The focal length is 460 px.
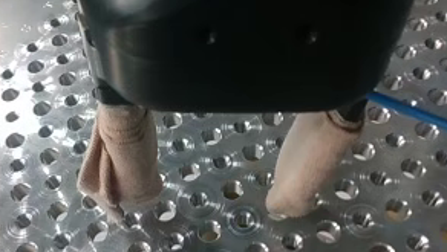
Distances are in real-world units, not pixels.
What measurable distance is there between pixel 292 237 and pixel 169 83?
109 mm

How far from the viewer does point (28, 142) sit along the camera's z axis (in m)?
0.207

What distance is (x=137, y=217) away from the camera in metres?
0.184

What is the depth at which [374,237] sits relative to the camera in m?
0.175

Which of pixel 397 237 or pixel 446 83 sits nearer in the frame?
pixel 397 237

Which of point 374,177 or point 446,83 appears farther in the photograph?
point 446,83

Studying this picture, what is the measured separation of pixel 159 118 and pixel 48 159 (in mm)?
53

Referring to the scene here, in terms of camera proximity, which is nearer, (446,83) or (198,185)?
(198,185)

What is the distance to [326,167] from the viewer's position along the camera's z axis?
0.471ft

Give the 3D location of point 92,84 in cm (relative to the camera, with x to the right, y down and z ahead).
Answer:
(-6.4, -2.0, 22.6)

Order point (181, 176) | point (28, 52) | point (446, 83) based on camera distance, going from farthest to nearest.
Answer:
point (28, 52)
point (446, 83)
point (181, 176)

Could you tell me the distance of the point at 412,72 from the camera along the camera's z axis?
220 millimetres

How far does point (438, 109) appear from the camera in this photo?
0.680 feet

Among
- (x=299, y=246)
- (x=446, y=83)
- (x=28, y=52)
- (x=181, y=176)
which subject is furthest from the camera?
(x=28, y=52)

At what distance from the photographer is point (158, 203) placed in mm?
187

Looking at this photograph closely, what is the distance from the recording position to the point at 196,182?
0.192 meters

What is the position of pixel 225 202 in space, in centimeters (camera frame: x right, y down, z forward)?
(0.1, 3.1, 18.6)

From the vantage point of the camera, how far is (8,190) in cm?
19.4

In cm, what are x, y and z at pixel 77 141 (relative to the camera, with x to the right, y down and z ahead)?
(-6.6, 0.7, 20.7)

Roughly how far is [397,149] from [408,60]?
1.97 inches

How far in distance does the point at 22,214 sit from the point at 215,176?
0.268 feet

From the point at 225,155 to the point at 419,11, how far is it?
0.126 metres
